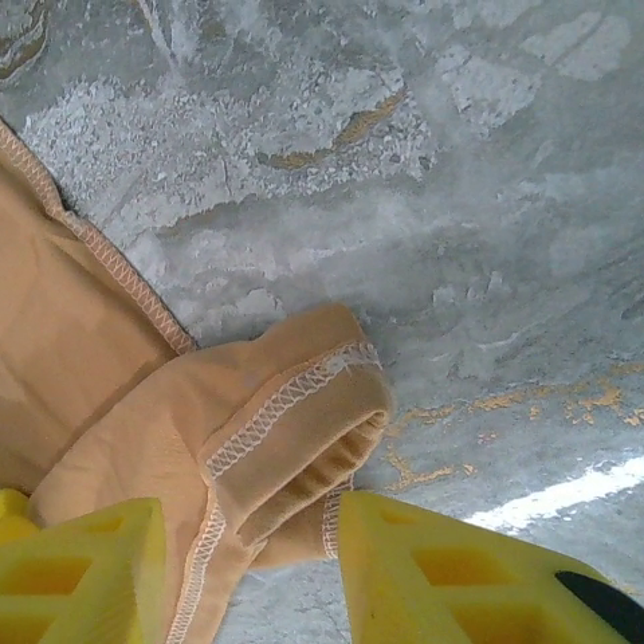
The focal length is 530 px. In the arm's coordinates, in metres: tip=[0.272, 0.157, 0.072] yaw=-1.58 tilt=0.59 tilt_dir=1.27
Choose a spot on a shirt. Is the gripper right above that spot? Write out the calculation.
Shirt: at (285, 430)
Going straight down, the gripper lands at: (319, 452)
Gap right in the image: about -0.009 m
Gap up in the image: about 0.003 m
Image right, in the arm's axes = (cos(yaw), sin(yaw)) = (cos(-1.58), sin(-1.58)) = (-0.009, -1.000)
Image up, in the arm's axes = (-sin(yaw), cos(yaw)) = (1.000, -0.009)
Move = gap right * image right + gap up * image up = -0.009 * (-0.009, -1.000) + 0.003 * (1.000, -0.009) = (0.003, 0.009) m
Goal = tip + move = (0.272, 0.157) + (0.003, 0.009) = (0.275, 0.166) m
Distance to move = sqrt(0.003^2 + 0.009^2) = 0.009 m
Lined up (within 0.02 m)? 0.009 < 0.02, so yes
